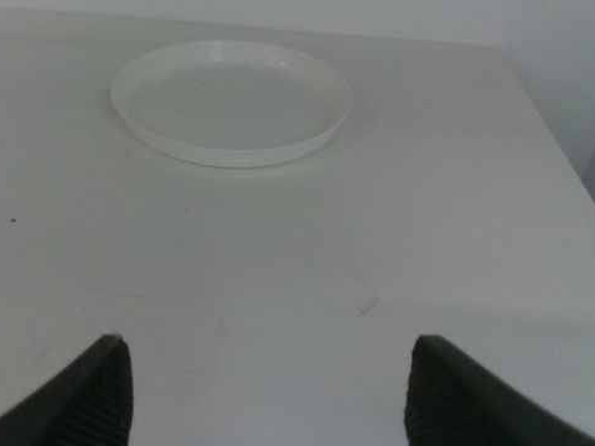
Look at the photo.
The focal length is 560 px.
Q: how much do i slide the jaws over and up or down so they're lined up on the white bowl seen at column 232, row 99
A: 18 millimeters left, then 5 millimeters up.
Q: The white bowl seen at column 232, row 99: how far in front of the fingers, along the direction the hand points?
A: 369 millimeters.
